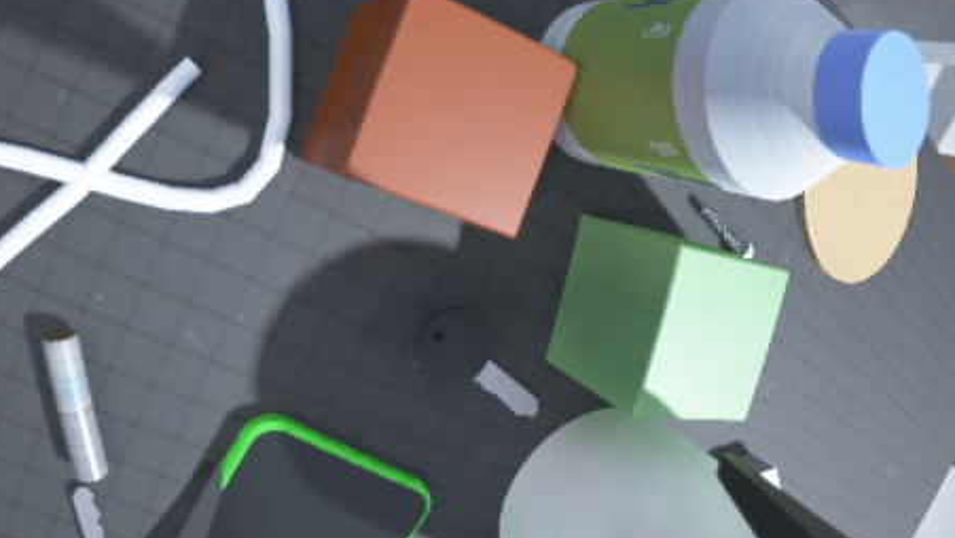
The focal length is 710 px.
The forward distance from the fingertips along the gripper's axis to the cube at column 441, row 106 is 4 centimetres.
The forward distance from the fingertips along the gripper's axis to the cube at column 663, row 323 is 6 centimetres.
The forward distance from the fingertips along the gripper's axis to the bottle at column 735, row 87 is 2 centimetres.
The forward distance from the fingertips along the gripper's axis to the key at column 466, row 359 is 9 centimetres.
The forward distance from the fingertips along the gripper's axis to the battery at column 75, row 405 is 5 centimetres.
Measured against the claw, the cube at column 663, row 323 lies right.
